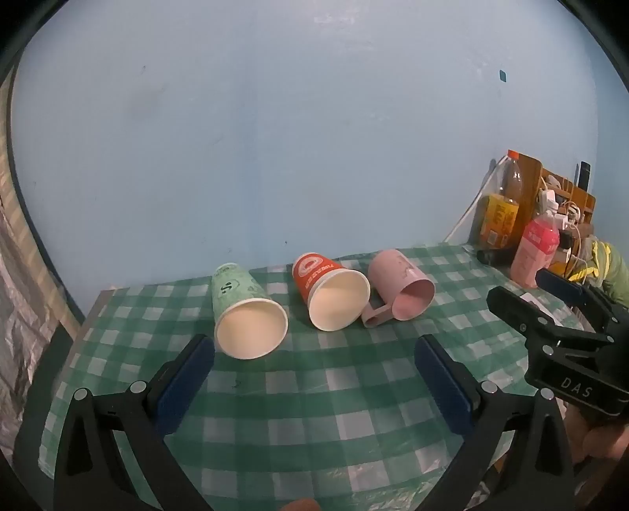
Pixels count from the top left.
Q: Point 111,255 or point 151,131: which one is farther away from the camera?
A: point 111,255
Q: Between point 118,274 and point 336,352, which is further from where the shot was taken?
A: point 118,274
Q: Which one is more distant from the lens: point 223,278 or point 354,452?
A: point 223,278
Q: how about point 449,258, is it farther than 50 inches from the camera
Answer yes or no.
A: no
